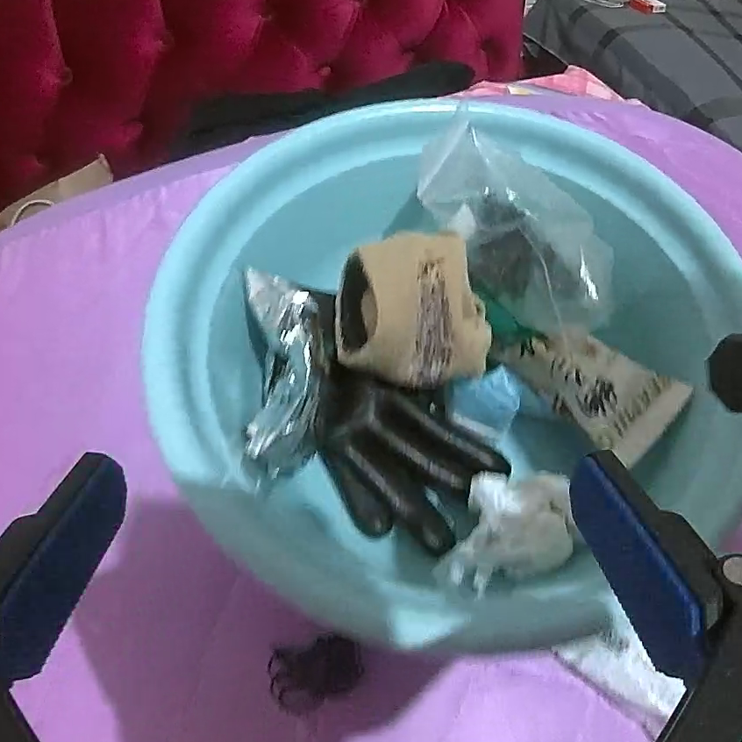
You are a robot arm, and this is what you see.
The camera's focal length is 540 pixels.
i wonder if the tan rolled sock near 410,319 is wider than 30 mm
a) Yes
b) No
a)
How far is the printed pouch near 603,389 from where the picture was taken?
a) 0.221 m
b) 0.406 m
a)
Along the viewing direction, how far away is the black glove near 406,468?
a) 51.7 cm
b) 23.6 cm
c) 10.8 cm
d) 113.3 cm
b)
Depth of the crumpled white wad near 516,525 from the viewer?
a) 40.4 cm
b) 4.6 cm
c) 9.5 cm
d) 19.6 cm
d)
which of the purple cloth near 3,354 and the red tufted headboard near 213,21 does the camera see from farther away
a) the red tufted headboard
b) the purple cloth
a)
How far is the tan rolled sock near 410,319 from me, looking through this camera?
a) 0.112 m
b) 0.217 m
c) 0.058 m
b)
